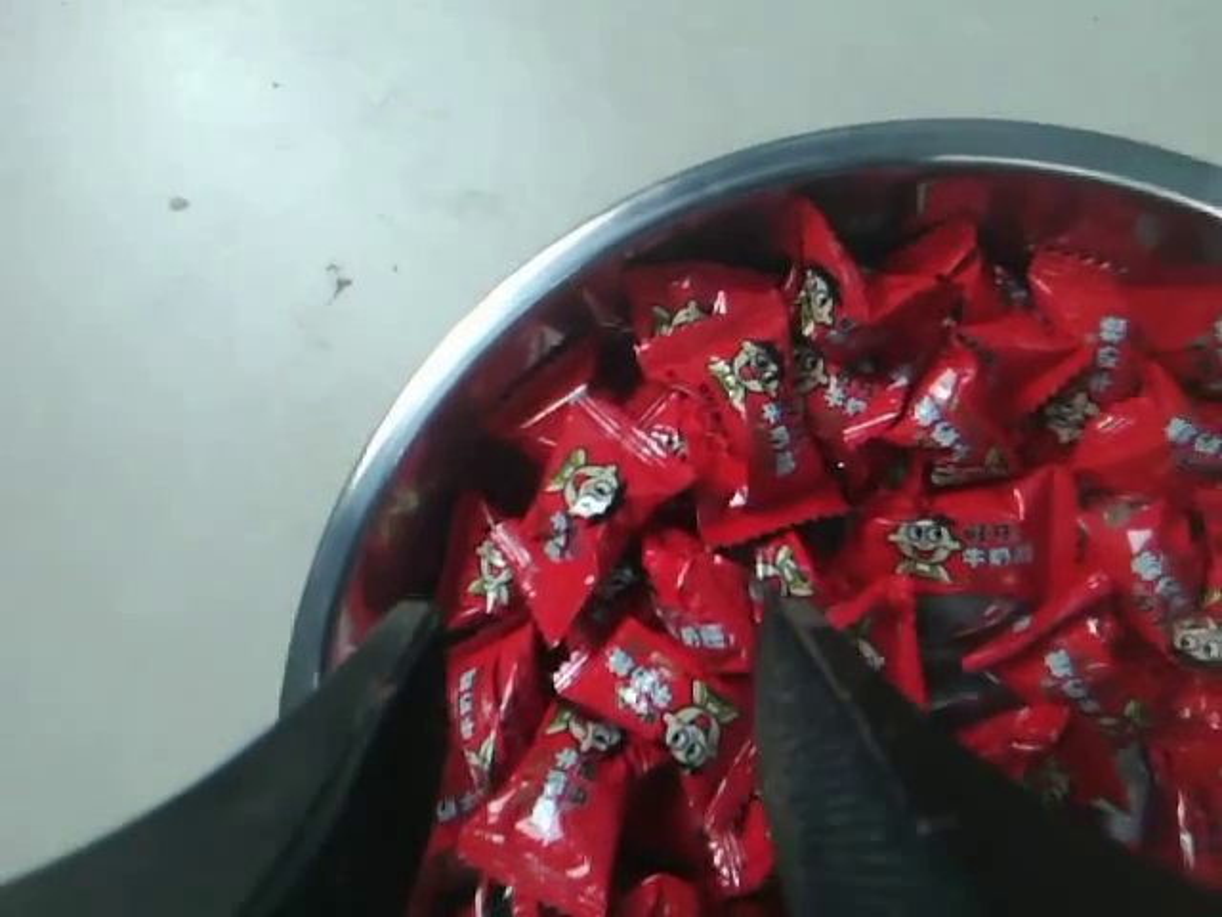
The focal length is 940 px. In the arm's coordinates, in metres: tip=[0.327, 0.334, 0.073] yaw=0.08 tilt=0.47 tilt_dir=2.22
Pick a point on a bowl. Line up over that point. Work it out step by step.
Bowl: pixel (1131, 205)
Going straight down, the gripper lands at: (674, 607)
Error right in the picture ≈ 0.077 m
Error up in the picture ≈ 0.073 m
Picture right, in the arm's axes = (cos(yaw), sin(yaw)) = (cos(0.08), sin(0.08)) = (0.997, 0.080)
Picture up, in the arm's axes = (-sin(yaw), cos(yaw)) = (-0.080, 0.997)
Move = error right × picture right + error up × picture up = 0.077 × (0.997, 0.080) + 0.073 × (-0.080, 0.997) = (0.071, 0.079) m
New position = tip + move = (0.327, 0.334) + (0.071, 0.079) = (0.398, 0.413) m
Distance to move = √(0.071² + 0.079²) = 0.106 m
Already lined up (within 0.02 m)? 0.106 ≥ 0.02, so no
